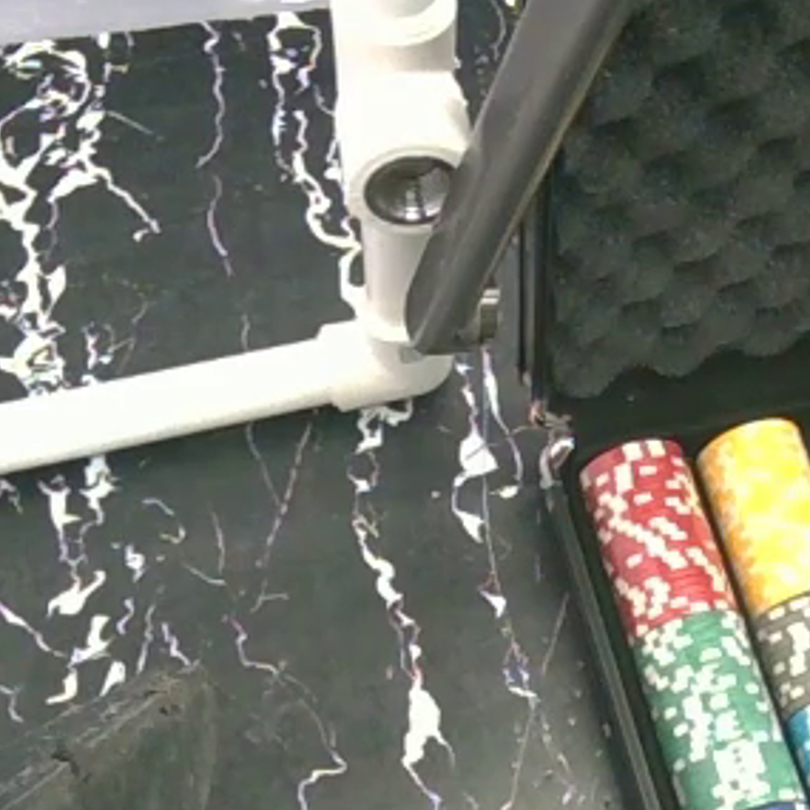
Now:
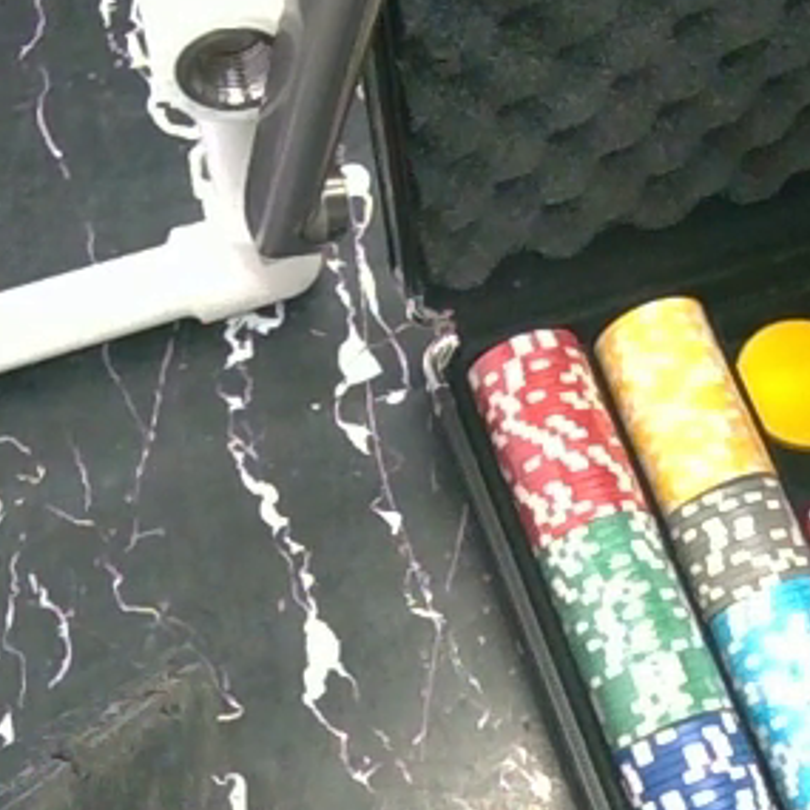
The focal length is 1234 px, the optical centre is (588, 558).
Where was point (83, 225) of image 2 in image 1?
[240, 317]
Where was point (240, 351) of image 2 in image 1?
[370, 438]
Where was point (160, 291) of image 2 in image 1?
[304, 379]
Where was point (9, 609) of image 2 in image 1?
[142, 655]
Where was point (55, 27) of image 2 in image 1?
[230, 142]
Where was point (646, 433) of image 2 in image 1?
[741, 539]
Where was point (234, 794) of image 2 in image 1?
out of view
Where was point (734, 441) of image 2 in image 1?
out of view
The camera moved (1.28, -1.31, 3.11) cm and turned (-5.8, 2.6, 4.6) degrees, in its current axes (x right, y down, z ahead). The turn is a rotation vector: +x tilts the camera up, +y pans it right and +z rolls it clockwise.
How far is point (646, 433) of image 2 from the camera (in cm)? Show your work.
Same point in image 1: (741, 539)
Lens distortion: small
Corrected for the turn = (741, 539) rotated by (5.8, -2.6, -4.6) degrees = (678, 404)
Shift in x = 678 - 646 = 32 px
Pixels from centre = 678 - 588 = 90 px
Depth = (focal length · move right - pixels from centre · move ahead) / shift = (1234 · 1.28 - 90 · 3.11) / 32 = (1579.52 - 279.9) / 32 = 1299.62 / 32 = 40.6 cm
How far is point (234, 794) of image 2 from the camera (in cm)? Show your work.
Same point in image 1: out of view, so can't triangulate
Depth ≈ 38.8 cm
